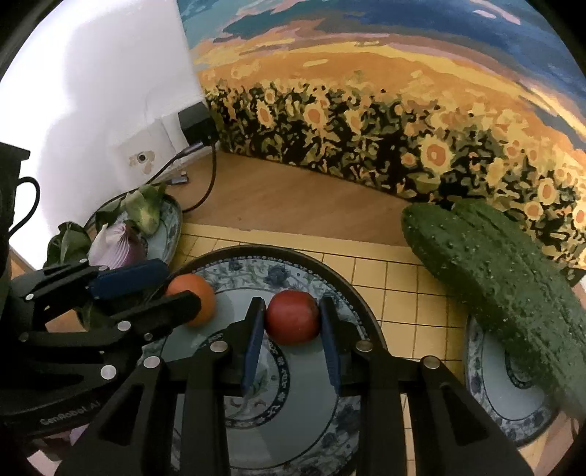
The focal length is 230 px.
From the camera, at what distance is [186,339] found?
13.6 centimetres

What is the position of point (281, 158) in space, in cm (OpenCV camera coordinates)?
(-1.4, -10.2, 24.9)

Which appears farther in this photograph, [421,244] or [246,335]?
[421,244]

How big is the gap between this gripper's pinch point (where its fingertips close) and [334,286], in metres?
0.026

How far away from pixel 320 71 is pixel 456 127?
0.114 metres

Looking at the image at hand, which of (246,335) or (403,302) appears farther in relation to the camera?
(403,302)

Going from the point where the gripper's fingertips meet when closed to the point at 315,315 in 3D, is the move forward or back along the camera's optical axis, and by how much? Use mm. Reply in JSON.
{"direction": "back", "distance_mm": 20}

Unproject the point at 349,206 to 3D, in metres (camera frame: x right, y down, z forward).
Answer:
(0.051, -0.036, 0.197)

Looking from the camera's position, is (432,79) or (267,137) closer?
(432,79)

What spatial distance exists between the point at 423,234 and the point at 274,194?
0.510 feet

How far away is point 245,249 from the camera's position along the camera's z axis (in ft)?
0.511

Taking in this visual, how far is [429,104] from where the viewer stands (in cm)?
11.3

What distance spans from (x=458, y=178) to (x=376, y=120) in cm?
8.1

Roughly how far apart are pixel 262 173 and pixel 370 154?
0.421 feet

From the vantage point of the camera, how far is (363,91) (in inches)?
5.39

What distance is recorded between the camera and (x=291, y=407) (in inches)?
4.04

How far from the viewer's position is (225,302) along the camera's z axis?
0.149 meters

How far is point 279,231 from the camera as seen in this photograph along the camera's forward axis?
0.193m

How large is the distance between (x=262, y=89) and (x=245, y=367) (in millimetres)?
231

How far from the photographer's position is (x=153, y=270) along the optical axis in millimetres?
131

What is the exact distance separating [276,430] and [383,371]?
0.081 meters

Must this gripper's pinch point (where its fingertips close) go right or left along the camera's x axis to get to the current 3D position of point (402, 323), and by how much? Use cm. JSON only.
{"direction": "right", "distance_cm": 6.8}

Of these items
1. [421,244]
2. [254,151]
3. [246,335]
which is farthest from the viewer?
[254,151]

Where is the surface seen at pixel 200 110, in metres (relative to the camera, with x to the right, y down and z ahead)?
(-0.112, -0.163, 0.219)

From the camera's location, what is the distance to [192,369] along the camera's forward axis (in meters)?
0.062

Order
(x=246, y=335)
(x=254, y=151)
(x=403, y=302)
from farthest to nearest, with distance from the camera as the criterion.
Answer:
1. (x=254, y=151)
2. (x=403, y=302)
3. (x=246, y=335)

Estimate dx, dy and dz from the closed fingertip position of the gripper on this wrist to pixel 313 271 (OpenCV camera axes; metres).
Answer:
(0.011, -0.020, 0.011)
